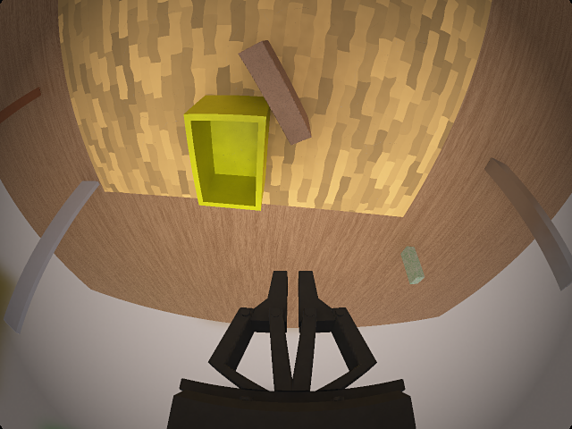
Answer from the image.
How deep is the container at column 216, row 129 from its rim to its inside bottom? 6.6 cm.
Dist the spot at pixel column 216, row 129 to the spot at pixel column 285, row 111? 12.0 cm.
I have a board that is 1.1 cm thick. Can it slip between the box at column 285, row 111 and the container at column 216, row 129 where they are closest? No.
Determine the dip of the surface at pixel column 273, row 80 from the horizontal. 0°.
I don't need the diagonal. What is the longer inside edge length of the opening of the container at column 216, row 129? 11.9 cm.
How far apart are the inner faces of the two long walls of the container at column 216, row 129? 7.4 cm.
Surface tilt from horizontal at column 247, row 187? 90°.
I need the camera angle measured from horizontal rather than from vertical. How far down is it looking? 44°.
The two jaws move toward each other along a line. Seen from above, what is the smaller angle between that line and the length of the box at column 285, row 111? 66°.
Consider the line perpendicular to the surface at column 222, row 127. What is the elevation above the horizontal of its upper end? 90°.
